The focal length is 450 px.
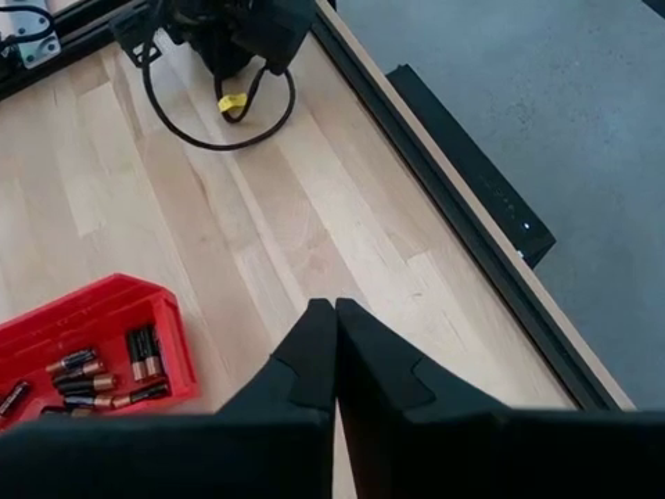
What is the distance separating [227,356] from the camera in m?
0.406

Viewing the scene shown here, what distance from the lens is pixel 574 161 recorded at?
1.393 meters

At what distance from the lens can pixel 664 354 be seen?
3.906 feet

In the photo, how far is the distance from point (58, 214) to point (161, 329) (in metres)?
0.223

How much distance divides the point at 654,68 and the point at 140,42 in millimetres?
1598

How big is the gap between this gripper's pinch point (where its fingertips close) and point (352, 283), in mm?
310

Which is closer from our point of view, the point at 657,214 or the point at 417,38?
the point at 657,214

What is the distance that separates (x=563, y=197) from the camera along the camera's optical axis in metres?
1.357

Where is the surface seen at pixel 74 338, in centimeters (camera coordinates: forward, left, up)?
(38.4, 23.3, -8.1)

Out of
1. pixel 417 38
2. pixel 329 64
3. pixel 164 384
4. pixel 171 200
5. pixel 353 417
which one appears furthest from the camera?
pixel 417 38

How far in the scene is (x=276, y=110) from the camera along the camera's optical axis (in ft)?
1.624

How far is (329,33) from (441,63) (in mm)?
1177

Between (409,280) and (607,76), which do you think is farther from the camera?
(607,76)

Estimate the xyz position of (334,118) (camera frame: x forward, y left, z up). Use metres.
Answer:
(0.483, -0.001, 0.140)

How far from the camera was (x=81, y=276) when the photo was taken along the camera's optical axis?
0.447m

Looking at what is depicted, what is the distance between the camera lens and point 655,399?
3.794 ft

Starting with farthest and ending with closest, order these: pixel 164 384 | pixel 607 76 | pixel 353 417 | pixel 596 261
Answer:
pixel 607 76
pixel 596 261
pixel 164 384
pixel 353 417

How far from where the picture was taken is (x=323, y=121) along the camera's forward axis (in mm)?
484

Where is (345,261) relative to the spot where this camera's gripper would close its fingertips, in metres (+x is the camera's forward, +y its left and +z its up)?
(0.317, -0.011, 0.007)

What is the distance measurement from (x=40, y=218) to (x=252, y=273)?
26.1cm

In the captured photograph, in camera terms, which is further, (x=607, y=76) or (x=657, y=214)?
(x=607, y=76)

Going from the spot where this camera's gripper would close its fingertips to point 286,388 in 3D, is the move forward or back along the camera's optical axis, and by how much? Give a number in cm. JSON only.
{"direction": "back", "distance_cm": 4.6}

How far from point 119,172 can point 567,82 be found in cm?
147.2

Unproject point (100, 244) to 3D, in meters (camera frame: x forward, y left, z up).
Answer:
(0.457, 0.248, 0.005)

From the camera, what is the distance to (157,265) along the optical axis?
44.3 cm

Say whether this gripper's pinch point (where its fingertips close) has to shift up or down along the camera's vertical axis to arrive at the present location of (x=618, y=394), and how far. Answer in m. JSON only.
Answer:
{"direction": "down", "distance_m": 0.091}

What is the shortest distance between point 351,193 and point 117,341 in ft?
0.882
